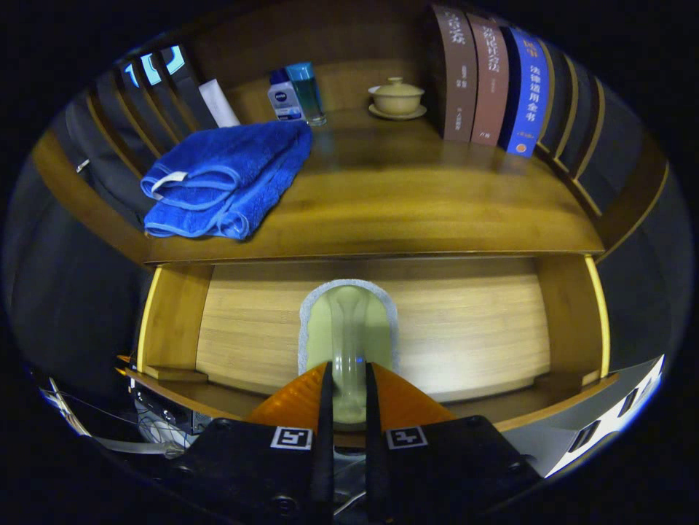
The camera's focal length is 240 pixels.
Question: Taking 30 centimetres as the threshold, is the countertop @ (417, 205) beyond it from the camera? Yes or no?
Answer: no

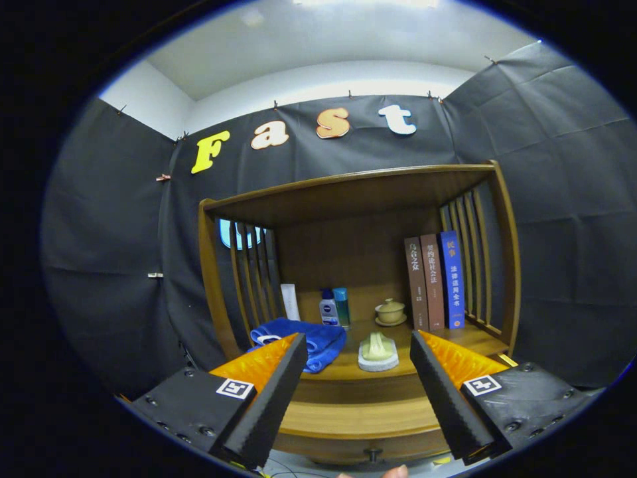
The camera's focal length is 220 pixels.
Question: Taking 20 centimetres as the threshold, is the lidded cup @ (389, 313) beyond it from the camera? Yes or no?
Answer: yes

